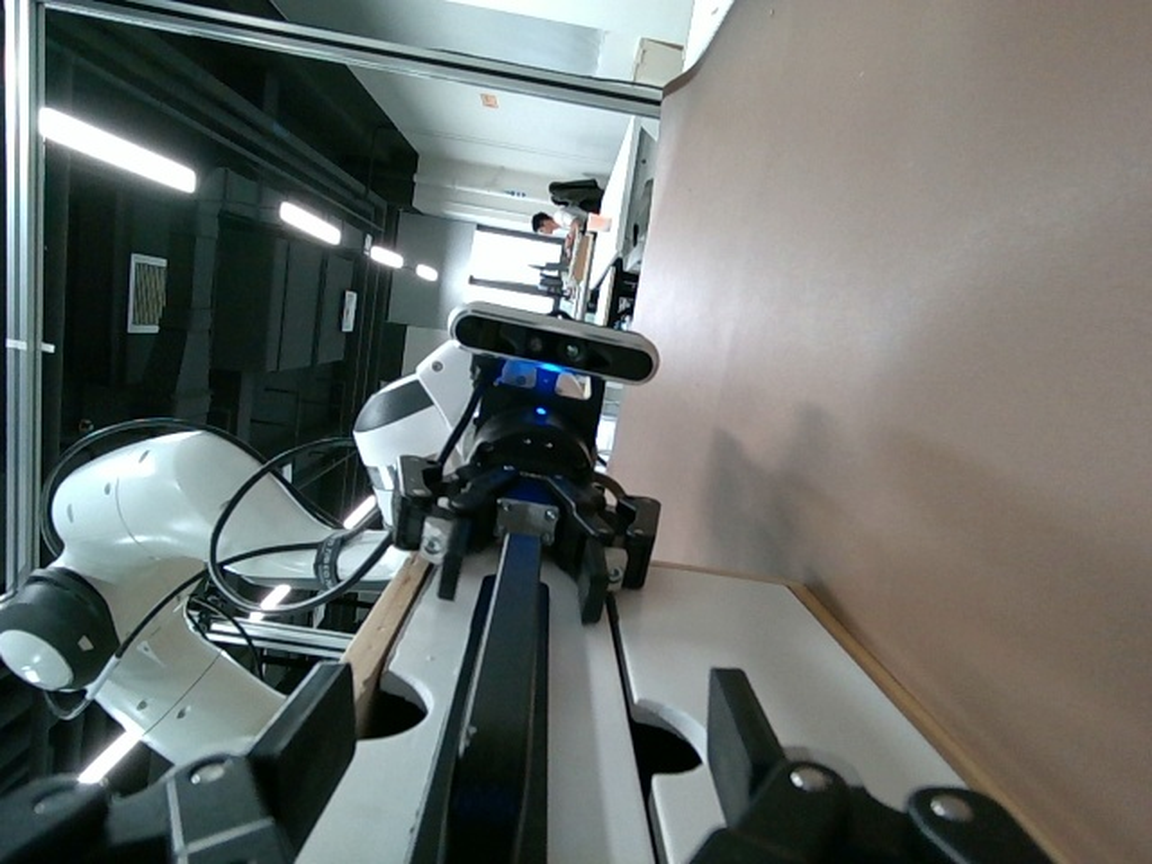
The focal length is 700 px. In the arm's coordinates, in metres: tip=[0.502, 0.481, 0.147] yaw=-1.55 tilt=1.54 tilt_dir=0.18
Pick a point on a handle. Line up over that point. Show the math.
Handle: pixel (513, 686)
Going straight down, the gripper lands at: (534, 688)
Gap right in the picture ≈ 0.002 m
Gap up in the picture ≈ -0.003 m
Picture right, in the arm's axes = (cos(yaw), sin(yaw)) = (cos(-1.55), sin(-1.55)) = (0.021, -1.000)
Picture up, in the arm's axes = (-sin(yaw), cos(yaw)) = (1.000, 0.021)
Move = gap right * picture right + gap up * picture up = 0.002 * (0.021, -1.000) + (-0.003) * (1.000, 0.021) = (-0.003, -0.002) m
Goal = tip + move = (0.502, 0.481) + (-0.003, -0.002) = (0.499, 0.479) m
Distance to move = sqrt((-0.003)^2 + (-0.002)^2) = 0.004 m
Lined up to begin with (within 0.02 m)? 0.004 < 0.02, so yes
